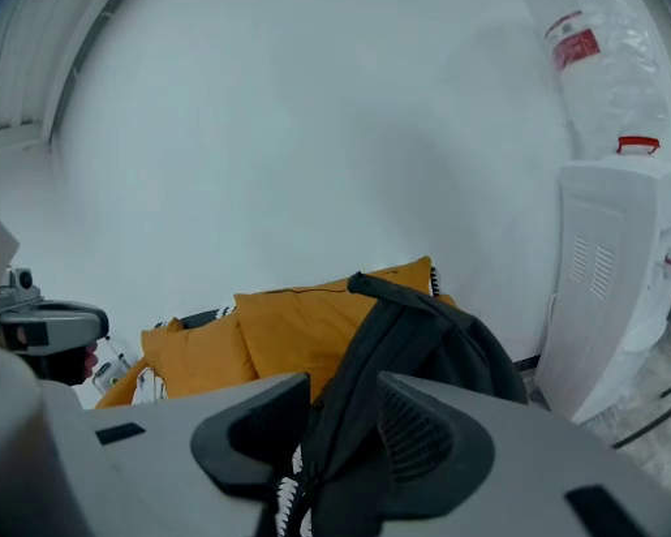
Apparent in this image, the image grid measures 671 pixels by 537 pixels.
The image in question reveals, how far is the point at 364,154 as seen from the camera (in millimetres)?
484

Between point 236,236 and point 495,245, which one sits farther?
point 236,236

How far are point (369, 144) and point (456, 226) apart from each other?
0.33 metres

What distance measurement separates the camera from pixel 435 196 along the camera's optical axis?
48.4 cm

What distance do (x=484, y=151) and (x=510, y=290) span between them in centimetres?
43.9

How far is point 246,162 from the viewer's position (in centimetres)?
55.4

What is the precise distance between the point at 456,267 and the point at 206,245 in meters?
0.91

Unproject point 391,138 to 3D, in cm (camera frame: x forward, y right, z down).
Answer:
(45.3, 14.6, -33.9)

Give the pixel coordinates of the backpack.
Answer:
(452, 333)

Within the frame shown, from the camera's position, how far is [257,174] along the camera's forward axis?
56.4cm

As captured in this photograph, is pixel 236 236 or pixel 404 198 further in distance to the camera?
pixel 236 236

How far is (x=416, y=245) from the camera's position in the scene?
55.0 cm

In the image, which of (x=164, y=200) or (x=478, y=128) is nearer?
(x=478, y=128)

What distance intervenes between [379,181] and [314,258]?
0.31 metres

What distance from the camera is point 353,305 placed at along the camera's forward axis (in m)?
0.45

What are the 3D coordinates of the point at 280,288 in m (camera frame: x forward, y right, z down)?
(0.709, -0.202, 0.074)

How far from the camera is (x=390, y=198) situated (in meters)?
0.52

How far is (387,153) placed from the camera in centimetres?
47.0
